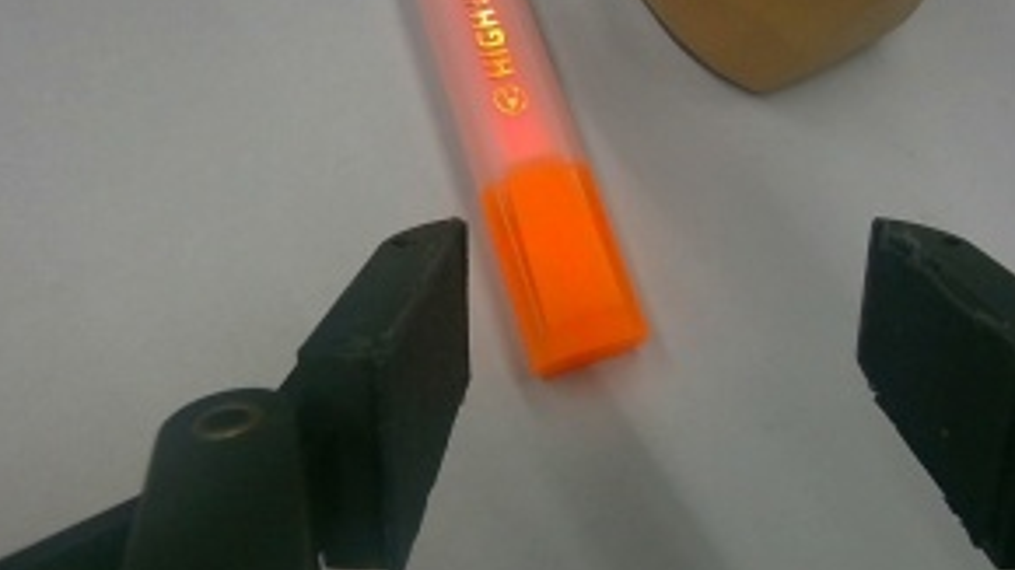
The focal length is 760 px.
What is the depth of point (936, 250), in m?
0.092
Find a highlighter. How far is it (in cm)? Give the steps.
Position in the image: (565, 274)
Edge pixels: (465, 150), (568, 115)
Size in the image = sqrt((568 - 465)^2 + (150 - 115)^2) = 109 px
Real size ≈ 2.3 cm
Depth = focal length * real size / size in the image = 760 * 2.3 / 109 = 16.0 cm
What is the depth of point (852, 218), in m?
0.175
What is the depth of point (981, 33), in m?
0.203
